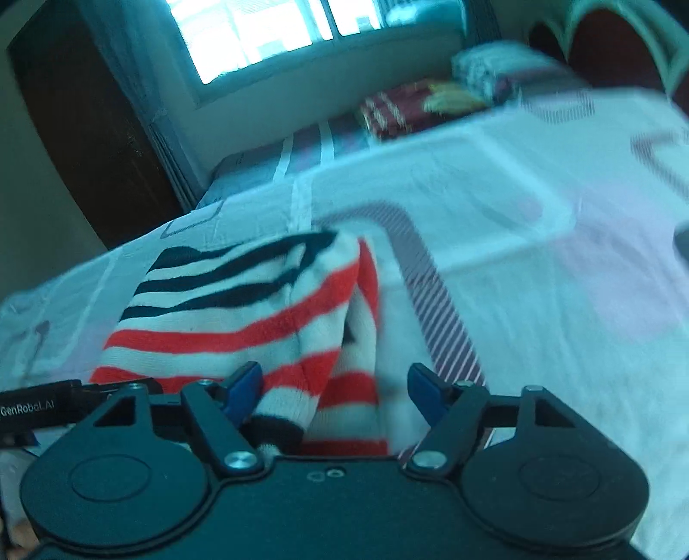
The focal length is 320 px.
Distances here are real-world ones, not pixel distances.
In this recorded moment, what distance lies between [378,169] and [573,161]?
22.4 cm

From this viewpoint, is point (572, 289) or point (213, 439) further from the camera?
point (572, 289)

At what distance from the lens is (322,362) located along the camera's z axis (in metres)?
0.14

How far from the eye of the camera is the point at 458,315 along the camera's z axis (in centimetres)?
18.7

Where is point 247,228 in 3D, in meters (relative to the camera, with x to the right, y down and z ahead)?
(-0.101, -0.073, 0.342)

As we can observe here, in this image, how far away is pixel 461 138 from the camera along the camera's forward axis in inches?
13.66

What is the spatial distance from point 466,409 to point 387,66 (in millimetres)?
1921

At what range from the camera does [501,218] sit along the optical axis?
0.23 meters

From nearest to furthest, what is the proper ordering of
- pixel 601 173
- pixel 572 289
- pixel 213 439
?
pixel 213 439, pixel 572 289, pixel 601 173

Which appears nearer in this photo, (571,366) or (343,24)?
(571,366)

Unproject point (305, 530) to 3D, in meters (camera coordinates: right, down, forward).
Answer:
(-0.005, 0.037, 0.040)

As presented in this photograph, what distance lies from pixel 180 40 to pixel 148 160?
2.525 ft

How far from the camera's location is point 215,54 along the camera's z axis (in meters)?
1.41

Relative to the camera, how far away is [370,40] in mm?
1368

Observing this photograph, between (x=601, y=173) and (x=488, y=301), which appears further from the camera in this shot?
(x=601, y=173)

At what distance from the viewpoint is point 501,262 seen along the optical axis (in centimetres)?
20.3

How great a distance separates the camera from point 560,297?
0.552 feet

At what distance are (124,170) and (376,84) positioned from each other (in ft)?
5.35

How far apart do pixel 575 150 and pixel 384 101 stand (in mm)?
1226

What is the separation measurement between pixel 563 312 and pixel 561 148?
235 mm

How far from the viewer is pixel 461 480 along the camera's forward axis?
0.162ft

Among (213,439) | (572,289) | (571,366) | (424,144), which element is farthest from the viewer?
(424,144)

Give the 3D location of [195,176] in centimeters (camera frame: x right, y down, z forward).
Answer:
(-82.2, -67.0, 162.1)
